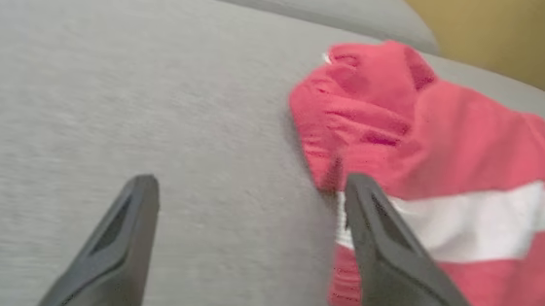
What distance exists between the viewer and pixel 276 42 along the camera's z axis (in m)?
0.380

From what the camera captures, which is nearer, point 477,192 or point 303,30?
point 477,192

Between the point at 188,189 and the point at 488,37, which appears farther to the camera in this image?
the point at 488,37

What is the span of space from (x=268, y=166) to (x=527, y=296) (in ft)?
0.464

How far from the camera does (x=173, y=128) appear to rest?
0.783 feet

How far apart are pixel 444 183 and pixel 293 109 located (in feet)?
0.297

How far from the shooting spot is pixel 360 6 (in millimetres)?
724

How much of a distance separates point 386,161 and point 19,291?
0.443 feet

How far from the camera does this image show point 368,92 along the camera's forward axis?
264 mm

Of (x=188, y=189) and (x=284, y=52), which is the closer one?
(x=188, y=189)

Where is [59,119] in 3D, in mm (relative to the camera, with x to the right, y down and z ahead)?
(-98, -16, 214)

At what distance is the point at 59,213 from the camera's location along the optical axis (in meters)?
0.177

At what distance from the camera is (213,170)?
226 mm

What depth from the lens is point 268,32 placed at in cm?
39.0

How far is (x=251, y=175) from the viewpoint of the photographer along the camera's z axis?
0.770ft

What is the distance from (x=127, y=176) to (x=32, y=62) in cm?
9.1

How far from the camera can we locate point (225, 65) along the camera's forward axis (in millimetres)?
311

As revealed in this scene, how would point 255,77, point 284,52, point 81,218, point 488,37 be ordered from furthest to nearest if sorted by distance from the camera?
point 488,37 > point 284,52 > point 255,77 > point 81,218

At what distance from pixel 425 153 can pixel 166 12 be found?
245mm

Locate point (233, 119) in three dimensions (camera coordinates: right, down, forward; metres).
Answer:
(-0.022, -0.019, 0.265)

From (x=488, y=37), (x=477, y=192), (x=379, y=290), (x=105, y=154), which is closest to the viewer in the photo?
(x=379, y=290)

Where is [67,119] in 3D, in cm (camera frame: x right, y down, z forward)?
(-9.5, -1.5, 21.5)

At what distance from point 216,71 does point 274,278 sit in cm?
15.1
